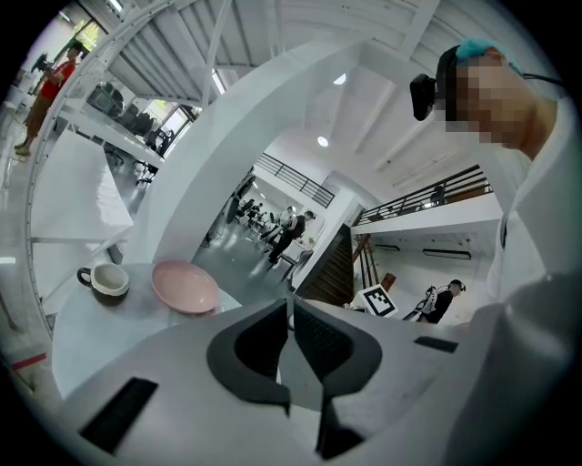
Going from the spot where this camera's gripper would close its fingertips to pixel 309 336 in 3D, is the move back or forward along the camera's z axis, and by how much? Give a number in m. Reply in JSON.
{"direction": "back", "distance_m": 0.027}

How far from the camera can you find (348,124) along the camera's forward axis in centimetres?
394.3

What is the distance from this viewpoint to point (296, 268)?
2.627 metres

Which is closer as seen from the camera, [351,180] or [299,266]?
[299,266]

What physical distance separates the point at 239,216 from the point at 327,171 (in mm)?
4080

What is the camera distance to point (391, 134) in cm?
337.9

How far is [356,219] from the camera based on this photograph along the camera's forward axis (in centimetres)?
562.0

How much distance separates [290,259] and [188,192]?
231.0 centimetres

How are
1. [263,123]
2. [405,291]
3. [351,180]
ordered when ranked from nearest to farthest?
[263,123]
[405,291]
[351,180]

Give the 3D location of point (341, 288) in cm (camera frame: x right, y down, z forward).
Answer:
(111.1, 122.2, 274.8)

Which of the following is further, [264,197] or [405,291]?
[264,197]

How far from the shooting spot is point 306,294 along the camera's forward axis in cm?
233.7

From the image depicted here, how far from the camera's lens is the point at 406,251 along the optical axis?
3122mm

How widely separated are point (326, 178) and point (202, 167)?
589.2 cm

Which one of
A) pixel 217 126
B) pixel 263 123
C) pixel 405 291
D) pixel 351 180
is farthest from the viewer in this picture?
pixel 351 180

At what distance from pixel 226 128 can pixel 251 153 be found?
17.7 cm

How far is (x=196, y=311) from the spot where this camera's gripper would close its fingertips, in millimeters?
410

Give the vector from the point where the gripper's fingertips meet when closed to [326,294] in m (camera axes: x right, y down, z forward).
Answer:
(0.693, 1.155, 2.391)

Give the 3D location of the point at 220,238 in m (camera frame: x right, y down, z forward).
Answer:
(-1.305, 0.121, 2.425)

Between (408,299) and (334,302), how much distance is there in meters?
1.819

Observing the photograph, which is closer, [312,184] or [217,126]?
[217,126]

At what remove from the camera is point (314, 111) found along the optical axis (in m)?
4.126

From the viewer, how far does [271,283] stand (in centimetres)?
220.2

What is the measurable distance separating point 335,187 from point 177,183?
5.966m

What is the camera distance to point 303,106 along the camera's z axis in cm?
59.0

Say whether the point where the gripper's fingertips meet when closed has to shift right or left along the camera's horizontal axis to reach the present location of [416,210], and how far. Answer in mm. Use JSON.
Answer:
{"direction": "right", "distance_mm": 3007}

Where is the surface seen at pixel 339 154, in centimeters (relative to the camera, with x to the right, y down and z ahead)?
(212.6, -335.7, 525.0)
